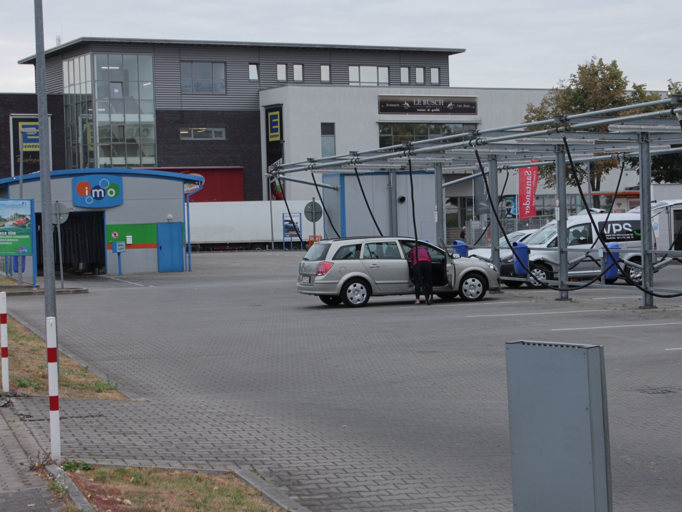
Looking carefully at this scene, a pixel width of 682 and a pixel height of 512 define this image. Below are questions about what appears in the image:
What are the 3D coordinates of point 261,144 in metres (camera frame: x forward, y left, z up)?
(65.86, 5.60, 7.90)

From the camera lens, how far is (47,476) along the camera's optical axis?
6486mm

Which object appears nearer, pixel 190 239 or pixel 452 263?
pixel 452 263

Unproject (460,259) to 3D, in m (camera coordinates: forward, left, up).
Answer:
(22.02, -2.84, -0.08)

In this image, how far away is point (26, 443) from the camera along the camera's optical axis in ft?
24.9

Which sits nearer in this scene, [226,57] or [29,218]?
[29,218]

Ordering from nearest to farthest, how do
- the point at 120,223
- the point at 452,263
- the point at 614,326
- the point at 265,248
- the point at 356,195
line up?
the point at 614,326 < the point at 452,263 < the point at 356,195 < the point at 120,223 < the point at 265,248

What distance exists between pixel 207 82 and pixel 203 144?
4.45 meters

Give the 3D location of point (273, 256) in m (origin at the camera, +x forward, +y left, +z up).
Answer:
(50.87, 3.71, -0.03)

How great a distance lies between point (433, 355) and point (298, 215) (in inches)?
1793

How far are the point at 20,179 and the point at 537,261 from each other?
18.7 meters

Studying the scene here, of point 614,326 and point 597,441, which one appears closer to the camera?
point 597,441

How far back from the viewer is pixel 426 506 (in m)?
6.12

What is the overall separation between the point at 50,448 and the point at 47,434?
0.71 metres

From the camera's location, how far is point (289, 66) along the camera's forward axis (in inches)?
2681

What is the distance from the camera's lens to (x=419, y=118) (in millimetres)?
66999

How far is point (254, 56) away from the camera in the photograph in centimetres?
6635

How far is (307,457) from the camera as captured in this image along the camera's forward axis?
7456 millimetres

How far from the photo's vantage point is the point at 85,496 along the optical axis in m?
5.89

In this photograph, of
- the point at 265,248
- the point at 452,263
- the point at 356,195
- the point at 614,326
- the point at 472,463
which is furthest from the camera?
the point at 265,248

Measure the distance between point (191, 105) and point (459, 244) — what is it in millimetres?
41595

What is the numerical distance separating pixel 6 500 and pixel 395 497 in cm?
254

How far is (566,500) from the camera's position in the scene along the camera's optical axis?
14.9 ft
